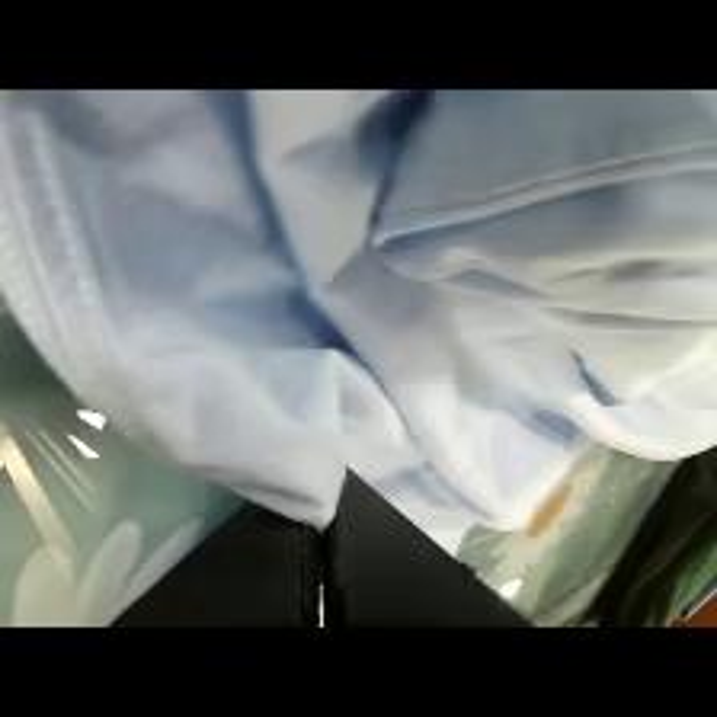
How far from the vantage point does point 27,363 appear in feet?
0.435

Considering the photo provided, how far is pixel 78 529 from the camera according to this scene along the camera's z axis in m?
0.168

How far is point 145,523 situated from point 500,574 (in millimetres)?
293

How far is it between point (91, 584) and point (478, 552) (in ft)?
0.772

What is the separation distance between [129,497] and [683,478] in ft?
2.051

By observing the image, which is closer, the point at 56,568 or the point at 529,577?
the point at 56,568

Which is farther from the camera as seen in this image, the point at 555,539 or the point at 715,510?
the point at 715,510

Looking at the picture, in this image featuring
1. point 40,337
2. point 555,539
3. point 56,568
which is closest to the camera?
point 40,337

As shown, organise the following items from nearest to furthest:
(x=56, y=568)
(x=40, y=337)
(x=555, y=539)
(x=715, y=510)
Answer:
(x=40, y=337) < (x=56, y=568) < (x=555, y=539) < (x=715, y=510)

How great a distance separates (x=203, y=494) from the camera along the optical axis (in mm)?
190

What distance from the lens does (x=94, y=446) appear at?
0.156 meters

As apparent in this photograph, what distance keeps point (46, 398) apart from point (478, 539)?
0.264 metres

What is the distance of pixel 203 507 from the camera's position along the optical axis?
19.3cm

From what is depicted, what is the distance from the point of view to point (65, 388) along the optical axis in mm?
141

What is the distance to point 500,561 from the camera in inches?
16.31

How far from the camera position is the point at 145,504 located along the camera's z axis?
0.177 meters

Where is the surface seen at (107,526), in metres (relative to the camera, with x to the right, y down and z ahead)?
(-0.051, 0.035, 0.173)

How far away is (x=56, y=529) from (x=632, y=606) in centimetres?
71.6

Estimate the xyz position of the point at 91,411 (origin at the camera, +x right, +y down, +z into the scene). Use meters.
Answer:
(-0.047, 0.008, 0.149)

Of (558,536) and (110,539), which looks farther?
(558,536)

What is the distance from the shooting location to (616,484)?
511 millimetres

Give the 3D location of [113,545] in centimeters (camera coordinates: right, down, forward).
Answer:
(-5.1, 4.1, 17.8)
